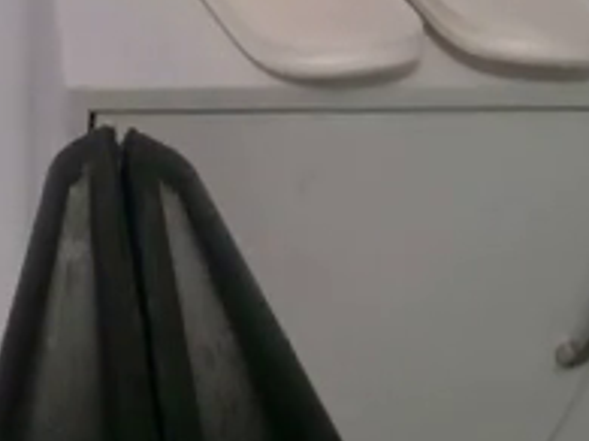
Prompt: What depth does the camera see the point at (554,176) at in inches?
Response: Close to 14.7 inches.

Prompt: I want to know how far the cabinet located at (403,225) is from the camera. Answer in inches.
Response: That's 14.5 inches.

Prompt: Could you figure out which of the point at (22,40) and the point at (415,137) is farther away?
Response: The point at (22,40), by depth.

Prompt: Compare the depth of the point at (7,104) and the point at (339,10). Which is farther?
Response: It would be the point at (7,104).

Prompt: Compute the norm of the vector from the point at (415,137) to the point at (22,40). Answer in inches.
Response: Somewhere around 11.1 inches.

Prompt: What depth would a depth sensor at the camera report for the point at (306,218) in inches?
Response: It's roughly 13.8 inches from the lens.

